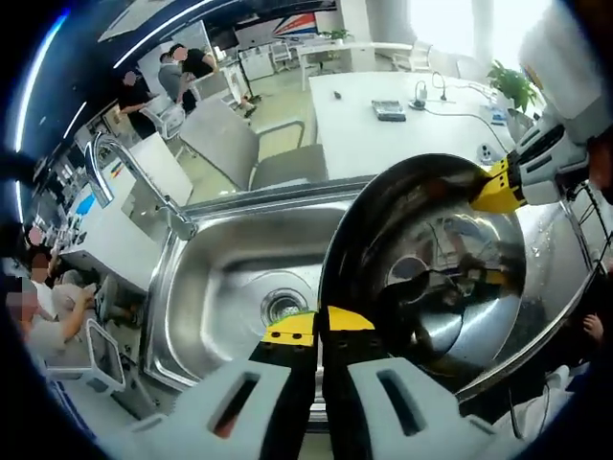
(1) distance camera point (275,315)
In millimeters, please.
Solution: 417 millimeters
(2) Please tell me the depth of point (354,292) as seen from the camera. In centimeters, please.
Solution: 13.7 centimeters
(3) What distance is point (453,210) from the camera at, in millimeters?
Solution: 138 millimeters
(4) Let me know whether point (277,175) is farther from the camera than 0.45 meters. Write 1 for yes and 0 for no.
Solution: 1
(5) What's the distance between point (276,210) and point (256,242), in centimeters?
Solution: 10.6 centimeters
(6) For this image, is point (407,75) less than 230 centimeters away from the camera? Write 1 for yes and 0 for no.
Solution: 1
